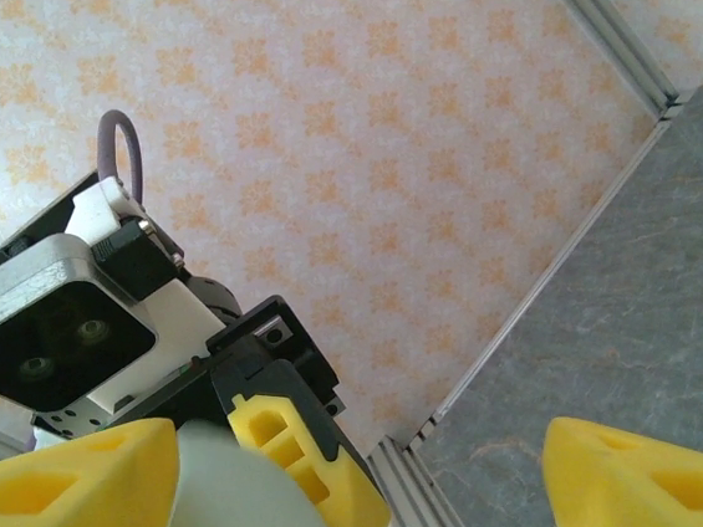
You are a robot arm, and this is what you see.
- point [330, 155] camera range: 0.696 m
- distance camera to point [694, 148]: 0.651 m
- depth at point [507, 61]: 0.731 m
- point-to-point distance point [694, 148]–point [564, 439]: 0.738 m
- camera range to point [121, 147]: 0.629 m
